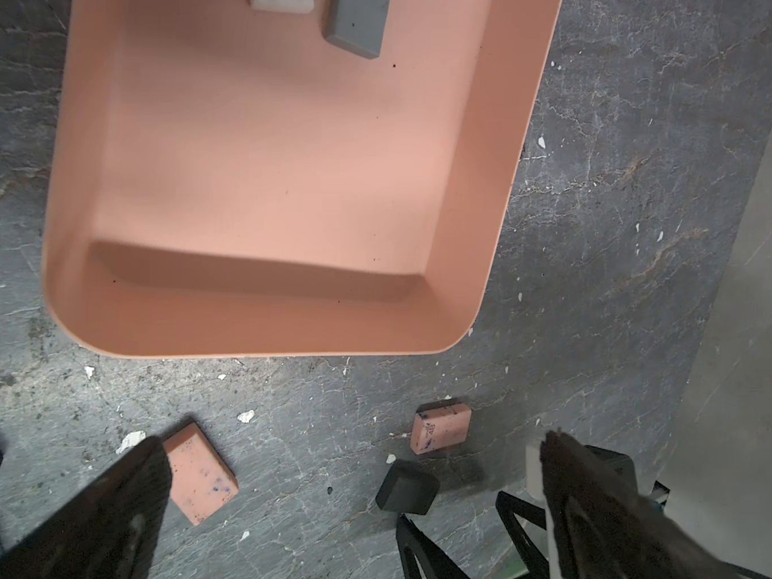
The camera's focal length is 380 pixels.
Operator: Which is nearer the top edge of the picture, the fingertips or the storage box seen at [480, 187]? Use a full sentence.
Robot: The storage box seen at [480, 187] is nearer the top of the picture than the fingertips.
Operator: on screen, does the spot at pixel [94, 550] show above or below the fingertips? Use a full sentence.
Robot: The spot at pixel [94, 550] appears below the fingertips in the image.
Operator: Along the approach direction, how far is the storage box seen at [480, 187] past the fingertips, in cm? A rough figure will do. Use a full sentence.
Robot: For the fingertips to be even with the storage box seen at [480, 187], the arm must advance 13 centimetres.
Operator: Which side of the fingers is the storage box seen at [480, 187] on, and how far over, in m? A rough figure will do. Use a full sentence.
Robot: The lateral move that lines the hand up with the storage box seen at [480, 187] is 0.07 metres to the right.
